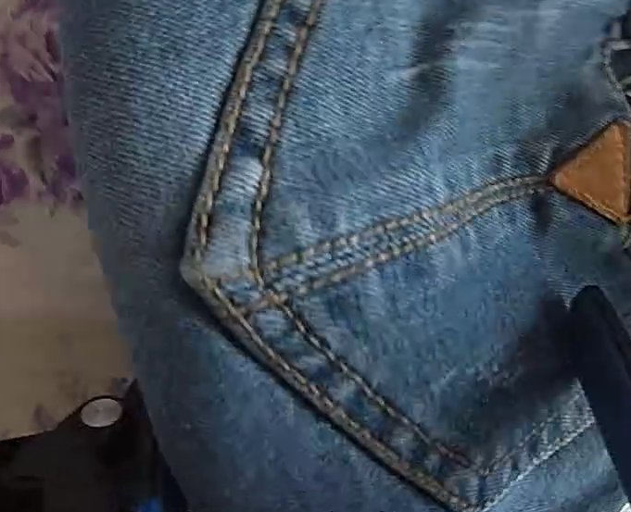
### What is the distance between the camera and the spot at pixel [353, 273]?
A: 4.2 cm B: 8.1 cm C: 1.2 cm D: 2.2 cm
B

### please estimate depth for the spot at pixel [543, 302]
A: 1.2 cm B: 5.0 cm C: 2.5 cm D: 10.0 cm
D

### Compute the norm of the vector from the spot at pixel [353, 273] to the spot at pixel [442, 36].
A: 2.4 cm B: 4.0 cm
B

### Tell me if the spot at pixel [423, 6] is beyond 4 cm from the camera.
A: No B: Yes
B

### Can you tell how far the spot at pixel [442, 36] is from the camera?
A: 5.6 cm B: 8.4 cm
B

### Estimate the true distance between the spot at pixel [203, 410] and the spot at pixel [423, 6].
A: 11.1 cm B: 6.8 cm
B

### does the spot at pixel [208, 442] exceed 5 cm in distance from the camera
A: No B: Yes
B

